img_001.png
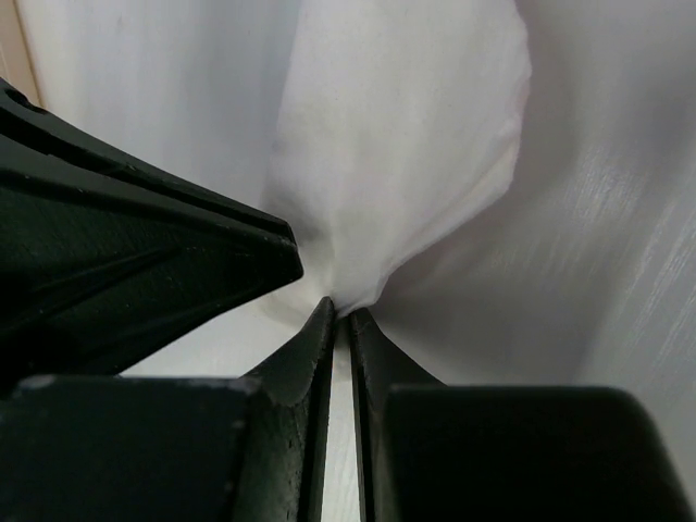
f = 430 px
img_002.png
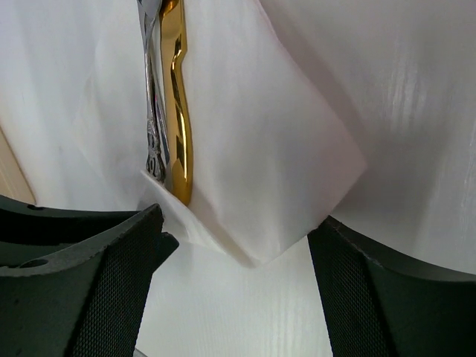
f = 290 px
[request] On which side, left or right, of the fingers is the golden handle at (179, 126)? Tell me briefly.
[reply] For the golden handle at (179, 126), it's left.
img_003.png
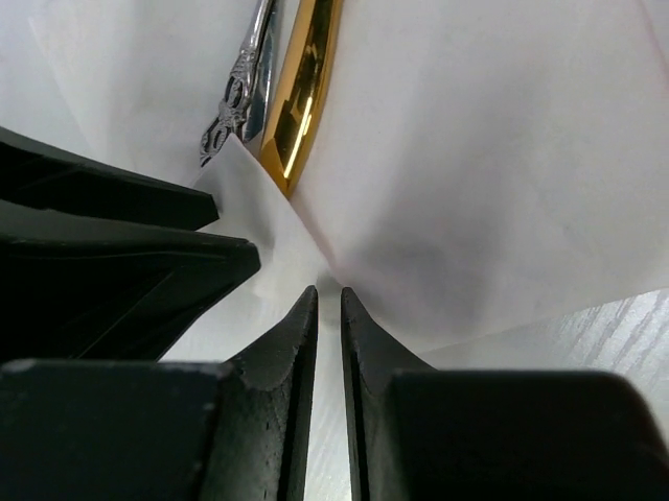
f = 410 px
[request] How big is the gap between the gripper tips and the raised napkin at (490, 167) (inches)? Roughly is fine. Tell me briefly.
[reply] 3 inches from the fingertips.
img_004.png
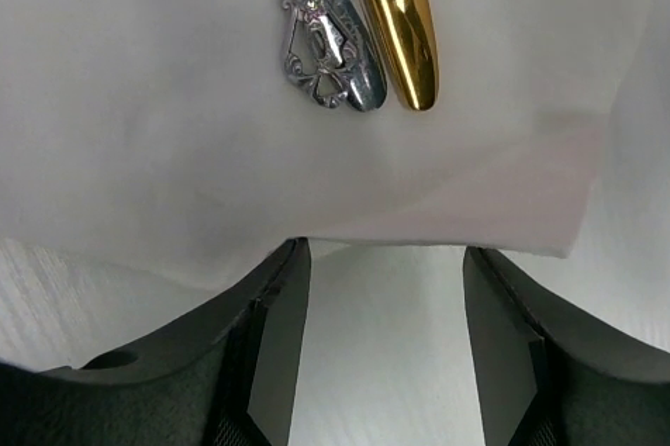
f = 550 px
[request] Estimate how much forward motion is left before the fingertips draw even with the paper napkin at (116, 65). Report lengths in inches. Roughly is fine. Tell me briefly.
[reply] Approx. 1 inch.
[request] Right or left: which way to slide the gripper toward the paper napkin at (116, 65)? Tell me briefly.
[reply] It's left for the paper napkin at (116, 65).
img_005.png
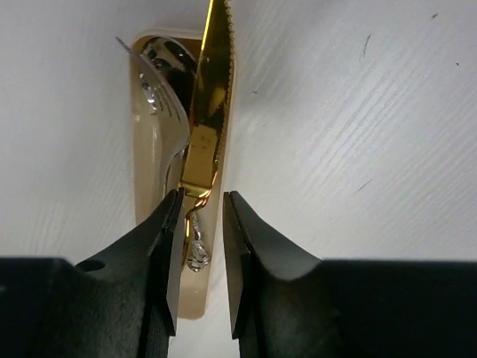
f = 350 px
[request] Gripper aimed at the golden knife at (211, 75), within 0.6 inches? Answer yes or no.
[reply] no
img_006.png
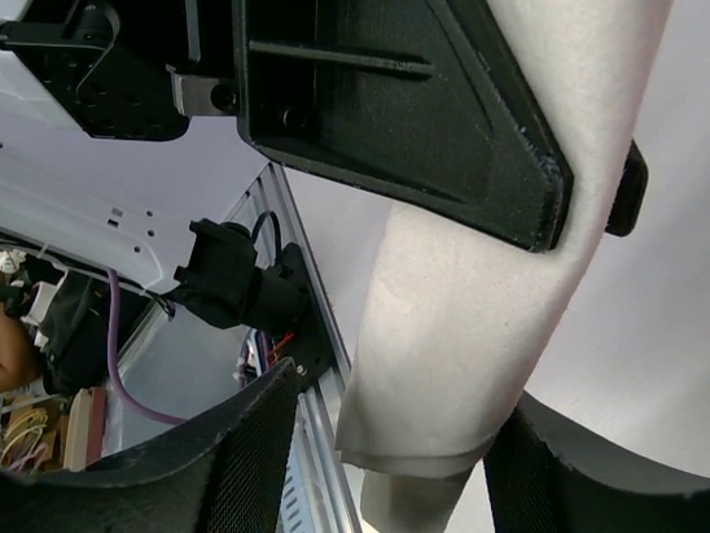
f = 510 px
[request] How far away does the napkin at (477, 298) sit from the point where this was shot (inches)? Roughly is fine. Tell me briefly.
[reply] That's 4 inches.
